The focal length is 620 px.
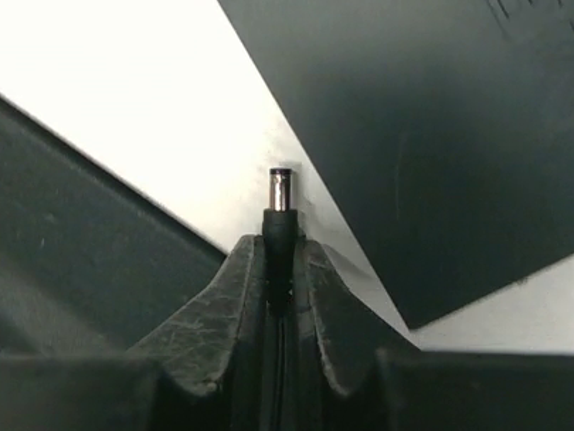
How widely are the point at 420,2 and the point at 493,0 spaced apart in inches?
0.55

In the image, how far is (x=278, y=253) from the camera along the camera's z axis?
0.139 metres

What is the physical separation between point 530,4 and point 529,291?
6.8cm

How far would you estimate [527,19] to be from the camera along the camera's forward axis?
11.5 cm

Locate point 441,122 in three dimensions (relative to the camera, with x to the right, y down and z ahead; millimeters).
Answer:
(31, -19, 123)

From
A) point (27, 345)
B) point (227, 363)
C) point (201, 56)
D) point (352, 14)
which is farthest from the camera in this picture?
point (27, 345)

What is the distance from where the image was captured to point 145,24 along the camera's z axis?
145mm

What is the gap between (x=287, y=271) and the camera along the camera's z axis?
13.9cm

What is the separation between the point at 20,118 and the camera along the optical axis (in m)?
0.156

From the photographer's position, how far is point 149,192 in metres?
0.156

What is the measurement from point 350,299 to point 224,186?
0.197 feet

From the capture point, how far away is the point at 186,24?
0.143 m

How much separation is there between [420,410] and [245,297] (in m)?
0.072

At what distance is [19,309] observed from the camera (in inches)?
6.65

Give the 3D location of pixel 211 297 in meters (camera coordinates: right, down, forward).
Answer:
(-0.012, 0.013, 0.103)

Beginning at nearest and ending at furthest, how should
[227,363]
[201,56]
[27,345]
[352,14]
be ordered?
[227,363] → [352,14] → [201,56] → [27,345]

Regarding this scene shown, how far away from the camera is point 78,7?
0.146m

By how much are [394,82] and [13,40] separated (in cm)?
9.6

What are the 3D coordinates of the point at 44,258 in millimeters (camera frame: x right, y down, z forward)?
(-64, 11, 164)

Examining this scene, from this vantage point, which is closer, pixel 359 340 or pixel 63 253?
pixel 359 340

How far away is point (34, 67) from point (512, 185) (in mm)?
116

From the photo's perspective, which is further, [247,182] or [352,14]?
[247,182]

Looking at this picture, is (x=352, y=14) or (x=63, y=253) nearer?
(x=352, y=14)
